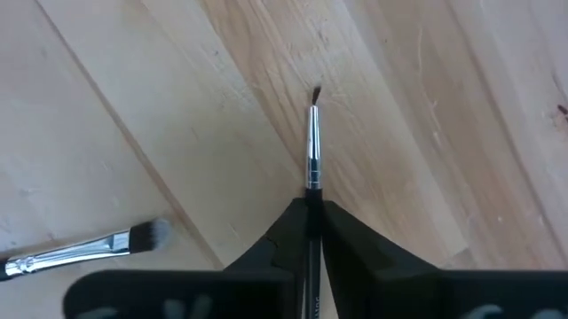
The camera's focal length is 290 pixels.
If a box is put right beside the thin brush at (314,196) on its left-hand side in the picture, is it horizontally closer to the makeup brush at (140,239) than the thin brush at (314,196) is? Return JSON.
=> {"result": "yes"}
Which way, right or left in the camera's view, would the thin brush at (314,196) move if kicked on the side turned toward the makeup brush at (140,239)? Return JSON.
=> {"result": "right"}
